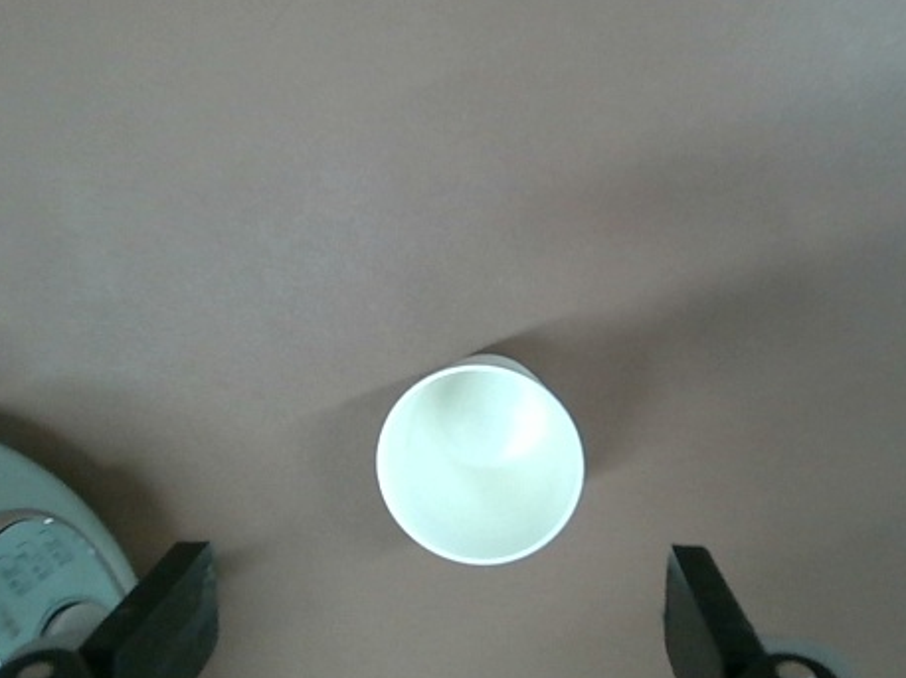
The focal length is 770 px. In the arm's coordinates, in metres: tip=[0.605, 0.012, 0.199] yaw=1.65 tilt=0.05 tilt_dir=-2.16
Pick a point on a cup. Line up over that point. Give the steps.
Cup: pixel (479, 451)
Spot straight below the gripper: (482, 405)
Offset right in the image: about -0.002 m
Offset up in the image: about -0.023 m
Image right, in the arm's axes = (cos(yaw), sin(yaw)) = (cos(1.65), sin(1.65)) = (-0.079, 0.997)
Image up, in the arm's axes = (-sin(yaw), cos(yaw)) = (-0.997, -0.079)
Move = offset right * image right + offset up * image up = -0.002 * (-0.079, 0.997) + (-0.023) * (-0.997, -0.079) = (0.023, 0.000) m
New position = tip + move = (0.605, 0.012) + (0.023, 0.000) = (0.628, 0.012) m
Length of the move = sqrt(0.023^2 + 0.000^2) = 0.023 m
Lined up to begin with (within 0.02 m)? 0.023 >= 0.02, so no
